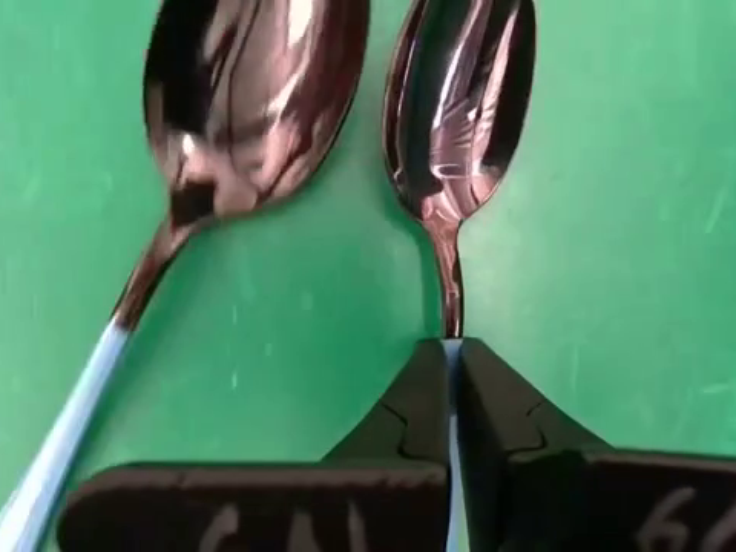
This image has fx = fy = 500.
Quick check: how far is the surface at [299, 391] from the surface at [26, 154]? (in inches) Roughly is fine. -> around 3 inches
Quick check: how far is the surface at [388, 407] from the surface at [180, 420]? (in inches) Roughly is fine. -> around 3 inches
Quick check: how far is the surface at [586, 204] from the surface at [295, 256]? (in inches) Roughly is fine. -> around 3 inches
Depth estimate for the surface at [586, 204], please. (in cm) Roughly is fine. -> around 12 centimetres
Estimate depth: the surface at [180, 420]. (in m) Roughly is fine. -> around 0.12 metres
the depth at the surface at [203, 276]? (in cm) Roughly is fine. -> around 12 centimetres
